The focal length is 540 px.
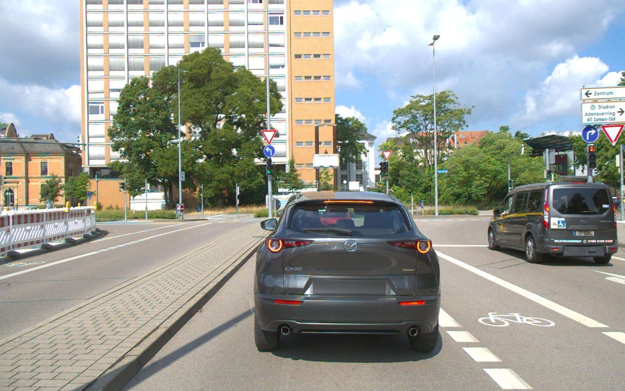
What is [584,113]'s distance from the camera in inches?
788

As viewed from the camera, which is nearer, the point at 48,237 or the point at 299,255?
the point at 299,255

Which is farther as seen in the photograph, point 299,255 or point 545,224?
point 545,224

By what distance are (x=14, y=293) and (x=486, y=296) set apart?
7.56 meters

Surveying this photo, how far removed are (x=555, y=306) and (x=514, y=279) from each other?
2.37 m

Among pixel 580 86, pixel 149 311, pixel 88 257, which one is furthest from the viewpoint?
pixel 580 86

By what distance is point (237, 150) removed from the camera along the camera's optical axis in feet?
252

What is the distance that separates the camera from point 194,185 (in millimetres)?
65510

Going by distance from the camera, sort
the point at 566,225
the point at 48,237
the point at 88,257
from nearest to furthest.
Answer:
the point at 566,225 < the point at 88,257 < the point at 48,237

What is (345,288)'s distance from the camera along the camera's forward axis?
4891mm

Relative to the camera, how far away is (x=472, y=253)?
14.5m

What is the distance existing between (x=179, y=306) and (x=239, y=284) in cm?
231

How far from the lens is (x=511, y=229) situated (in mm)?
14182

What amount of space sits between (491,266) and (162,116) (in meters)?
57.3

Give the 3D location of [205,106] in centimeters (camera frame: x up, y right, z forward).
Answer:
(1016, -1275, 6504)

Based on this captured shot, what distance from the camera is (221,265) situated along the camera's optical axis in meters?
10.8

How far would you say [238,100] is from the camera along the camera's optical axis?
217ft

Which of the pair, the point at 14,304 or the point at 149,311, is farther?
the point at 14,304

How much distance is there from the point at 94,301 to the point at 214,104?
62734 millimetres

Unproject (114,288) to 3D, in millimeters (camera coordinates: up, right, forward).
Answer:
(-1464, -3252, 8977)

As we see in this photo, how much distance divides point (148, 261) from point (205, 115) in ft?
179

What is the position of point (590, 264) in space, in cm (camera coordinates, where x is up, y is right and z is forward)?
(-148, 624, 1208)

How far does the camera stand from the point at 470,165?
58294mm
